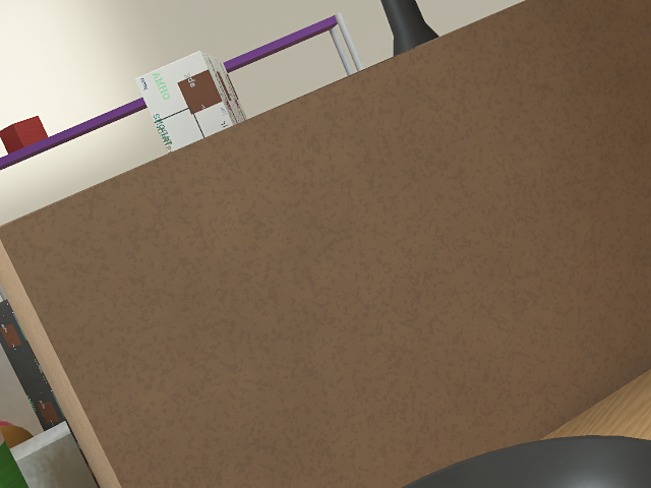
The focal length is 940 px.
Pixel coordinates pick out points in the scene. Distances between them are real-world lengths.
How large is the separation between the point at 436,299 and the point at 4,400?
1.468m

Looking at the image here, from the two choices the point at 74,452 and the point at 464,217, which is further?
the point at 74,452

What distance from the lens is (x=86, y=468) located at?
2.427 ft

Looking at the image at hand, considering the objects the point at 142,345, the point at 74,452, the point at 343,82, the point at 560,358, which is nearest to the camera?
the point at 142,345

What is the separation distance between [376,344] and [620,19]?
23.4cm

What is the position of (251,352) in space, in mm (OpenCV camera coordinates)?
(-35, 52, 449)

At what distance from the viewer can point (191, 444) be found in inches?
17.26

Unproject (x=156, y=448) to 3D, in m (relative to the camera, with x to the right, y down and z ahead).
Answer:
(-0.078, 0.094, 0.432)

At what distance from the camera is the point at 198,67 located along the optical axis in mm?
792

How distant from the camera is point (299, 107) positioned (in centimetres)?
45.9

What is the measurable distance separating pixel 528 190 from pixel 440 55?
8.8 centimetres

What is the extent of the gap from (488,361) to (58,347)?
0.727 feet

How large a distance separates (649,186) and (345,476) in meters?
0.241

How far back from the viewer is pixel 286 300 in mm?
456

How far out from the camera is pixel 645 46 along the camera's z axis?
1.763ft

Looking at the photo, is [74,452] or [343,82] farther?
[74,452]

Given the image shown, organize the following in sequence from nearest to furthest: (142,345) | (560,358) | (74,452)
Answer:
(142,345) < (560,358) < (74,452)

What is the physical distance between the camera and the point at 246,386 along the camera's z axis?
44.8 cm

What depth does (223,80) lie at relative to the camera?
2.944 ft

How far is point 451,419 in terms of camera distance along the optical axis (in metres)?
0.490

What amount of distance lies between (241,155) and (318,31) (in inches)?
63.69

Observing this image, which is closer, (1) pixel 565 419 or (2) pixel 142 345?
(2) pixel 142 345

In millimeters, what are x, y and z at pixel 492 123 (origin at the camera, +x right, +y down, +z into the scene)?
(89, -64, 500)
